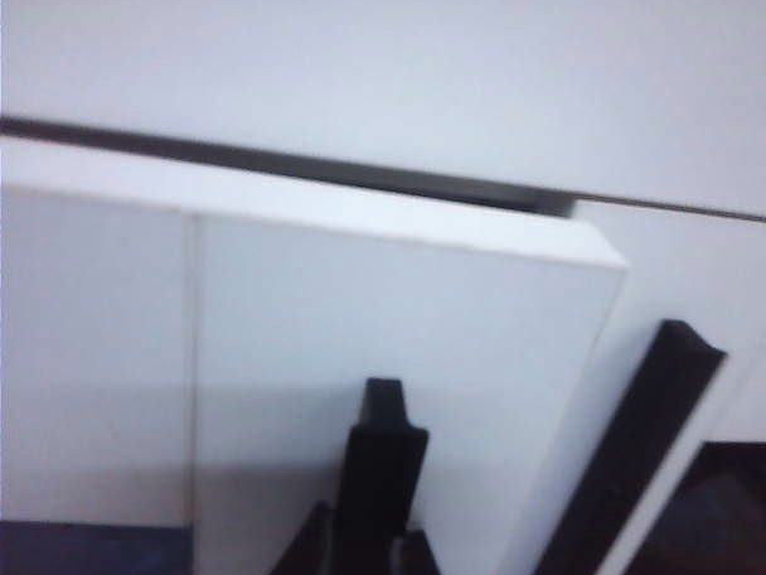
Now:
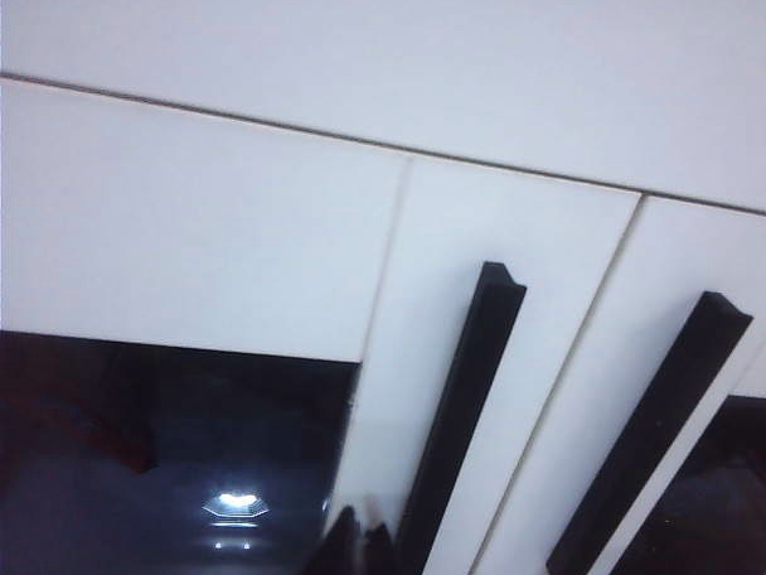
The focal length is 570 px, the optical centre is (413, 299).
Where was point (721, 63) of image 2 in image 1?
out of view
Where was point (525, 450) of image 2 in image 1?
hidden
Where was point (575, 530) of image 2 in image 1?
out of view
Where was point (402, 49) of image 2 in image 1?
out of view
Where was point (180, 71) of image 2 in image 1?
out of view
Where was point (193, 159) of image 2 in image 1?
out of view
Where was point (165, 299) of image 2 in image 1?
out of view
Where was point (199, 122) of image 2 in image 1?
out of view
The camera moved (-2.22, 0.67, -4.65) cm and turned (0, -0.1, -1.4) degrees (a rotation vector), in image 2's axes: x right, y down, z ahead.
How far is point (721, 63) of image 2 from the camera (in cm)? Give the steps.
Match in image 1: out of view, so can't triangulate
Depth by eye ≈ 14.5 cm
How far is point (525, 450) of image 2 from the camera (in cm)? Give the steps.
Match in image 1: hidden, so can't triangulate
Depth by eye ≈ 21.6 cm
